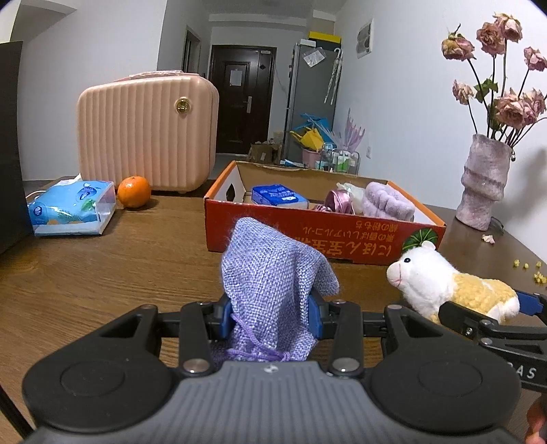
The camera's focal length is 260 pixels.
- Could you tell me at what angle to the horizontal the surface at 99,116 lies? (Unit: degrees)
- 90 deg.
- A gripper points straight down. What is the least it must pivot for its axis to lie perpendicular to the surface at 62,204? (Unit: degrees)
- 21 deg.
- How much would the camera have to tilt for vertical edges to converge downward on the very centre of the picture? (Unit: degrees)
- 65 deg.
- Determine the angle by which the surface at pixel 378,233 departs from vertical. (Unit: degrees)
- 3 deg.
